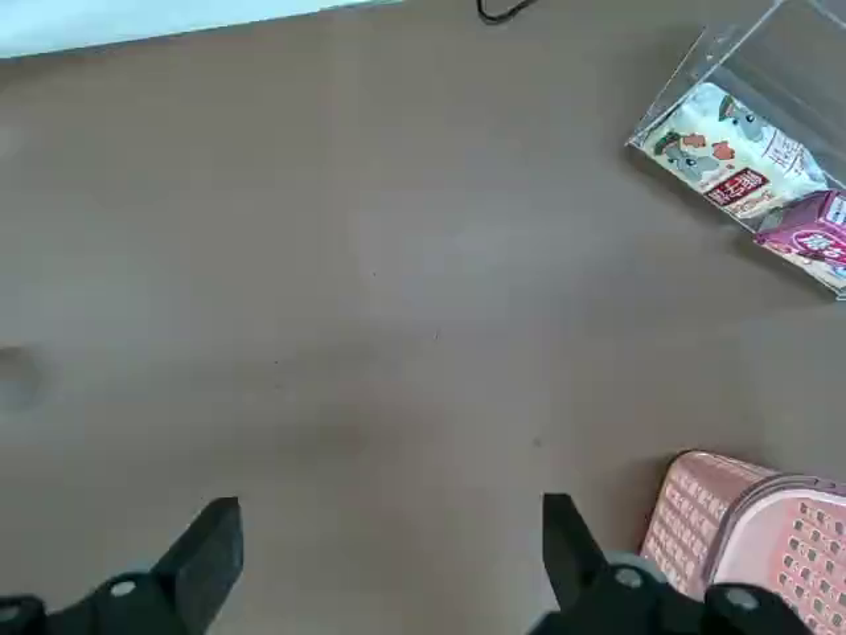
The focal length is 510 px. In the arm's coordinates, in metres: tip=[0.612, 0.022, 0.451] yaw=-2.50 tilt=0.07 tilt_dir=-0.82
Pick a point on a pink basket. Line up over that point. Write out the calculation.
Pink basket: pixel (735, 521)
Where the gripper would land: (422, 348)
Error right in the image ≈ 0.279 m
Error up in the image ≈ -0.142 m
Image right, in the arm's axes = (cos(yaw), sin(yaw)) = (cos(-2.50), sin(-2.50)) = (-0.801, -0.598)
Image up, in the arm's axes = (-sin(yaw), cos(yaw)) = (0.598, -0.801)
Move = error right * image right + error up * image up = 0.279 * (-0.801, -0.598) + (-0.142) * (0.598, -0.801) = (-0.308, -0.053) m
Target = tip + move = (0.612, 0.022) + (-0.308, -0.053) = (0.304, -0.031) m
Distance to move = sqrt((-0.308)^2 + (-0.053)^2) = 0.313 m
Lined up before moving (within 0.02 m)? 0.313 >= 0.02, so no
